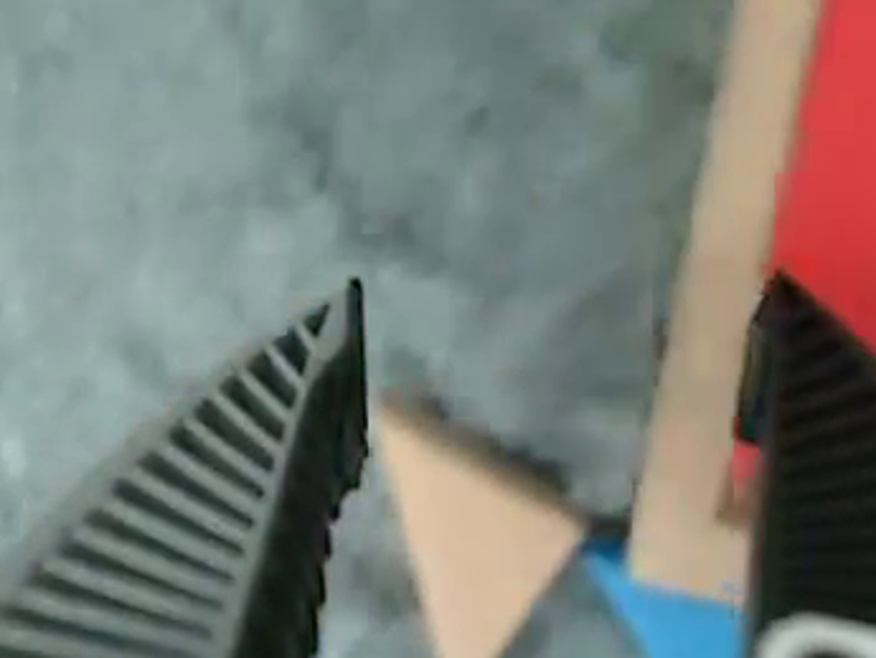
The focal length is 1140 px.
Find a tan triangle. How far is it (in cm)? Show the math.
Pixel: (478, 542)
Endpoints: (413, 559), (572, 516)
Size in pixels = √((572 − 413)² + (559 − 516)²) = 165 px
Physical size ≈ 2.3 cm
Distance from the camera = focal length × physical size ÷ size in pixels = 1140 × 2.3 ÷ 165 = 15.9 cm
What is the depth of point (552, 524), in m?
0.16
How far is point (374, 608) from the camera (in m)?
0.17
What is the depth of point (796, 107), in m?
0.15
